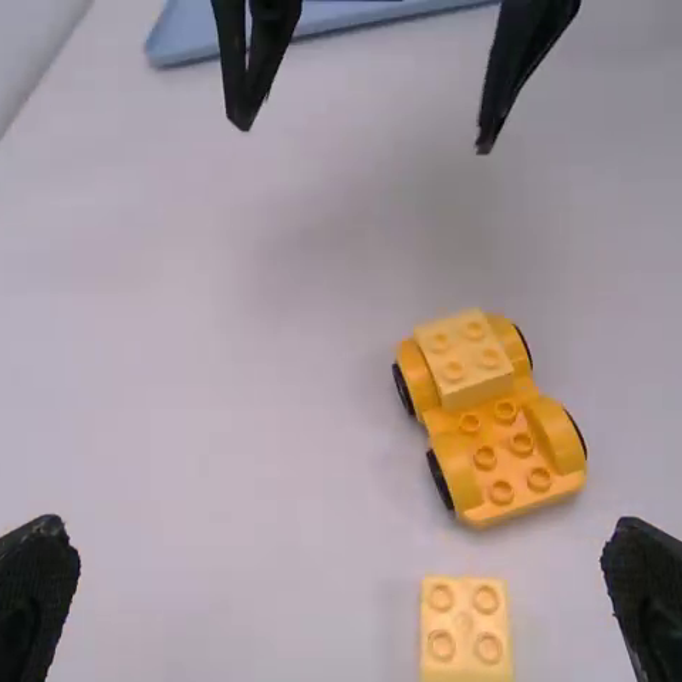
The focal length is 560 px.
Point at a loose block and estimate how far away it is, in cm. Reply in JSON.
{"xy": [466, 628], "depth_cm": 19.7}
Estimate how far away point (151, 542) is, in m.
0.267
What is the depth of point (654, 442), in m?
0.236
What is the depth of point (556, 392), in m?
0.260
